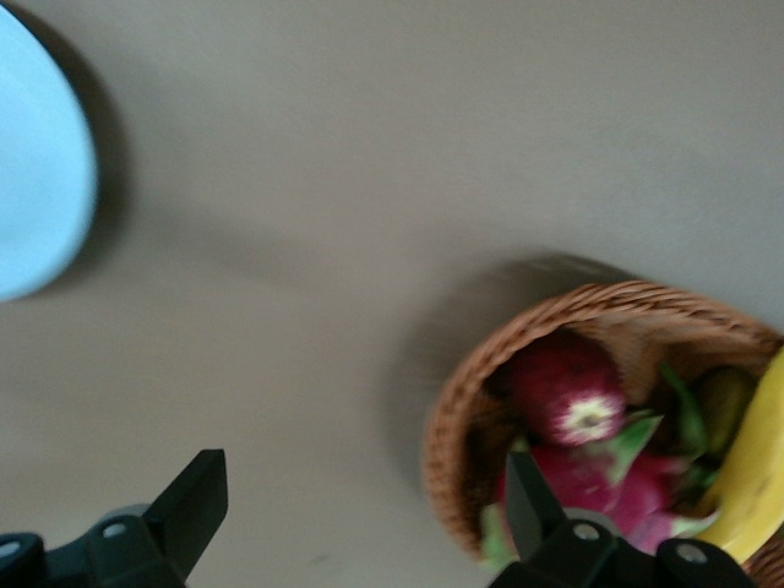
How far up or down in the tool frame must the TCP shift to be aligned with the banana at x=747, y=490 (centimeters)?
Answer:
6.3 cm down
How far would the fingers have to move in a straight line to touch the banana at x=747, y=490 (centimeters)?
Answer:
25.6 cm
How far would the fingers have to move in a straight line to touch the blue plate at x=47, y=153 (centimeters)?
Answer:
29.4 cm
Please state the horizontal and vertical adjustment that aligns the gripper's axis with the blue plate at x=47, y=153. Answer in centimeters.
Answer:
21.2 cm to the left and 14.2 cm up
